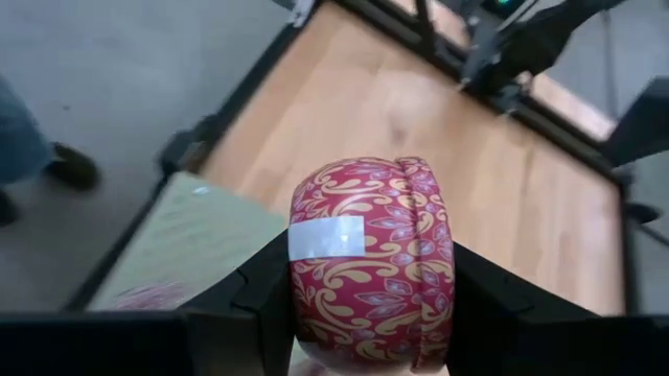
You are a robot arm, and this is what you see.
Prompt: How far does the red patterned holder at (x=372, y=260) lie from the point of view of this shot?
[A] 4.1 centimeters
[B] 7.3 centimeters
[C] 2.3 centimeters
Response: B

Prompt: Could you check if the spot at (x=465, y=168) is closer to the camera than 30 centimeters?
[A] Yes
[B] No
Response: B

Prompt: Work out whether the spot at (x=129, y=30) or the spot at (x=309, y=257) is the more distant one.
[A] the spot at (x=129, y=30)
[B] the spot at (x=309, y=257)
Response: A

